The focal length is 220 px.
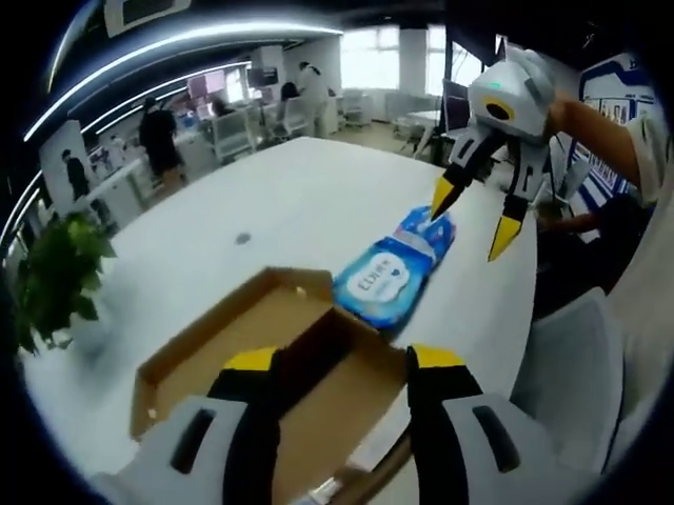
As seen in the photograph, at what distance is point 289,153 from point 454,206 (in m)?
0.734

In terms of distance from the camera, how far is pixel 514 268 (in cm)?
38.0

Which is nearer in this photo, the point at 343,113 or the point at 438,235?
the point at 438,235

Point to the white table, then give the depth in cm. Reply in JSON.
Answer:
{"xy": [274, 195], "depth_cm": 62.1}

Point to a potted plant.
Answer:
(59,268)

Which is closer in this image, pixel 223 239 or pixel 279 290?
pixel 279 290

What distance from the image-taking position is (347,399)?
0.773ft

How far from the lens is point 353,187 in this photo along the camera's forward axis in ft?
2.069

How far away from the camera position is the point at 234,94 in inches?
105.22

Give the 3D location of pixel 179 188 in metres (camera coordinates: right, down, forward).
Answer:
(-1.936, -0.723, 2.000)

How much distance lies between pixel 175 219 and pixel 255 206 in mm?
307

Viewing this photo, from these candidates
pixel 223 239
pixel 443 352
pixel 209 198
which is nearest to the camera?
pixel 443 352

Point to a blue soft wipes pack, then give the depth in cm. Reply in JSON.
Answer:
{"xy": [394, 268], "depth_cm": 34.9}

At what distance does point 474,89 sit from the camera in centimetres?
12.7

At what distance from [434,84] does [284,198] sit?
466.3 centimetres

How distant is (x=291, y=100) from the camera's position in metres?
2.565

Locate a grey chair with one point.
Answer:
(569,368)

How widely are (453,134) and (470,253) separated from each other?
61.1 centimetres

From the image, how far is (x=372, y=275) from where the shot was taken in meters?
0.340

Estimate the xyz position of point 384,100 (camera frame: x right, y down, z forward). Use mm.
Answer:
(879, -3332, 4072)

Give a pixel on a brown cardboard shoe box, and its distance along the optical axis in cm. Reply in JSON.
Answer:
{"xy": [217, 342], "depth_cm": 27.3}

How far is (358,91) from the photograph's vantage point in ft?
12.518
